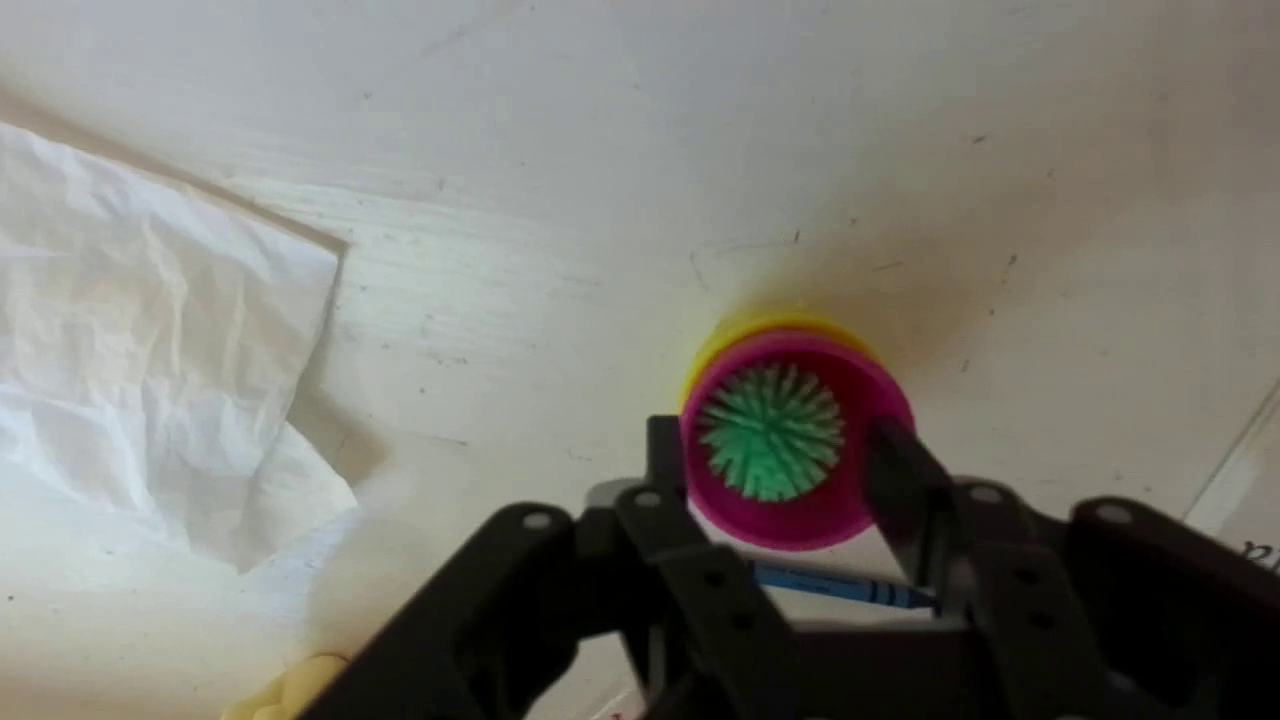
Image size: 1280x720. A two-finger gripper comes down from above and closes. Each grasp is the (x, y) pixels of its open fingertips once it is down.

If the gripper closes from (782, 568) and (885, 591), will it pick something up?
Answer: No

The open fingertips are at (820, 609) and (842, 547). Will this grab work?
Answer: Yes

